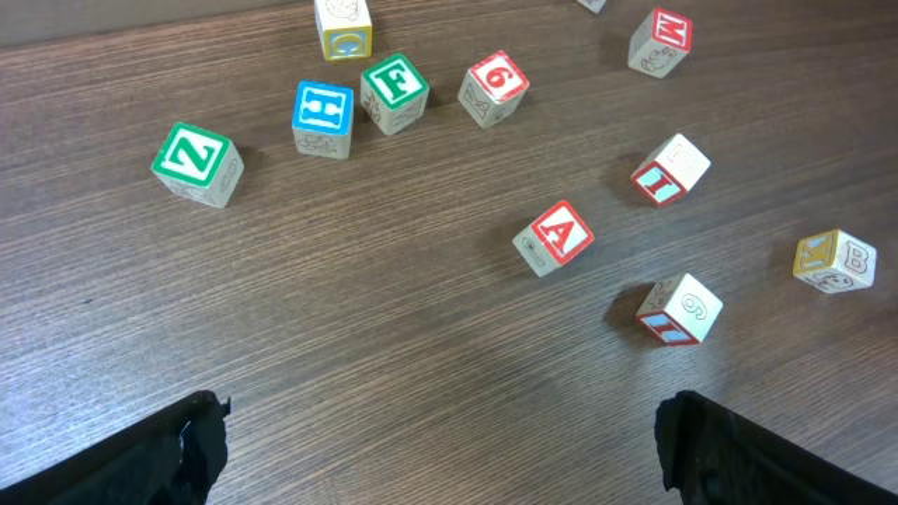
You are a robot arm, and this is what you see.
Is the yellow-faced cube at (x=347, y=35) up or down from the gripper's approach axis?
up

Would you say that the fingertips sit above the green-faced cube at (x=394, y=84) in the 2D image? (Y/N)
N

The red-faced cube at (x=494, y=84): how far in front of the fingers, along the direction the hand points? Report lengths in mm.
218

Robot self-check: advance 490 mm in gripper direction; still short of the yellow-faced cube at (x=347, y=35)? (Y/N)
N

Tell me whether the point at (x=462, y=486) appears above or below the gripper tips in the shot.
below

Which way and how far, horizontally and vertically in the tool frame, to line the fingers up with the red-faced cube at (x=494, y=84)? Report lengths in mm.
26 right; 43 up

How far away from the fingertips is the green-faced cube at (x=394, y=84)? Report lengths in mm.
210

